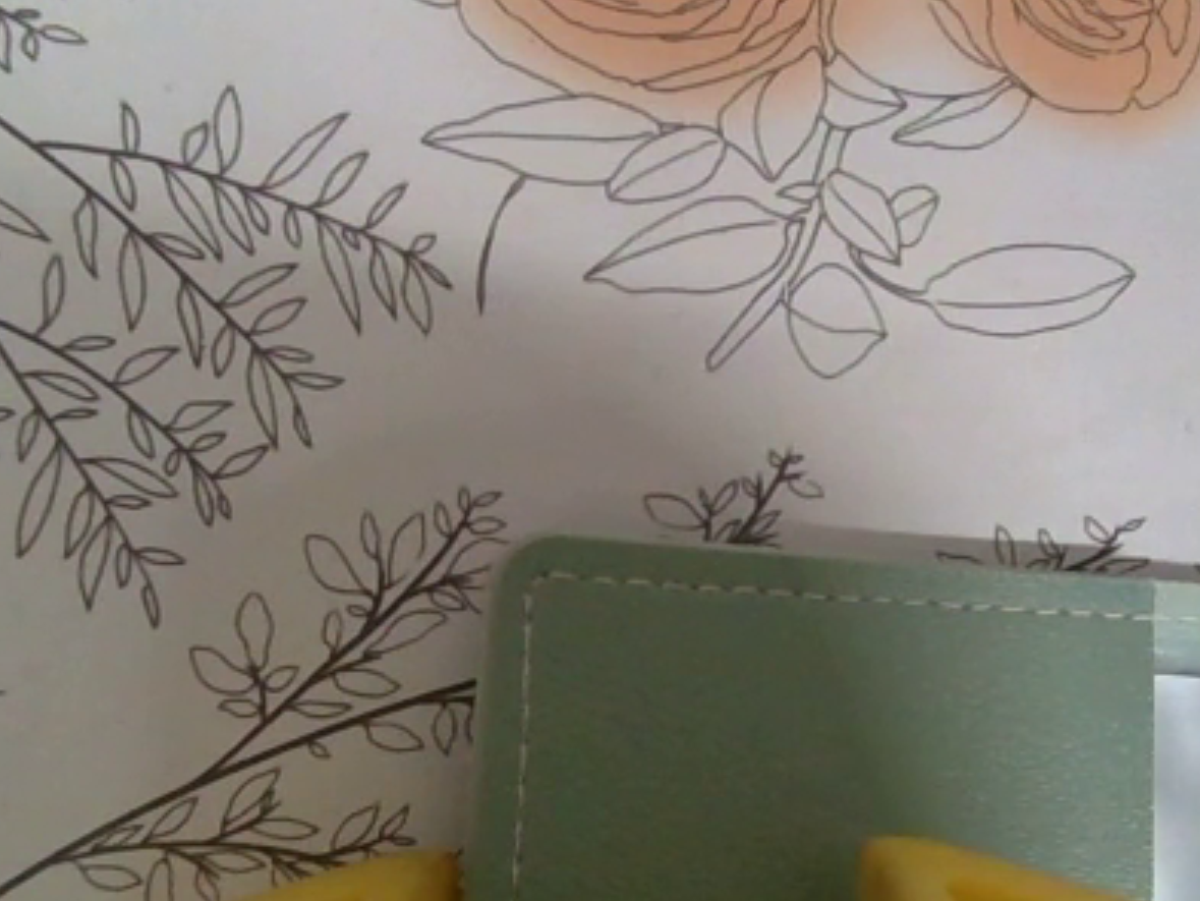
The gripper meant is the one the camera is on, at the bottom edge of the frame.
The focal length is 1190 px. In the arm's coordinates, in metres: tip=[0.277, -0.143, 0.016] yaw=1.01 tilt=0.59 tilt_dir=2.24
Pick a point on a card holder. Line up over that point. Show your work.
Card holder: at (783, 792)
Spot straight below the gripper: (660, 890)
Error right in the picture ≈ 0.010 m
Error up in the picture ≈ 0.007 m
Picture right, in the arm's axes = (cos(yaw), sin(yaw)) = (cos(1.01), sin(1.01)) = (0.532, 0.847)
Picture up, in the arm's axes = (-sin(yaw), cos(yaw)) = (-0.847, 0.532)
Move = error right * picture right + error up * picture up = 0.010 * (0.532, 0.847) + 0.007 * (-0.847, 0.532) = (-0.001, 0.012) m
Target = tip + move = (0.277, -0.143) + (-0.001, 0.012) = (0.276, -0.131) m
Length of the move = sqrt((-0.001)^2 + 0.012^2) = 0.012 m
Lined up to begin with (within 0.02 m)? 0.012 < 0.02, so yes
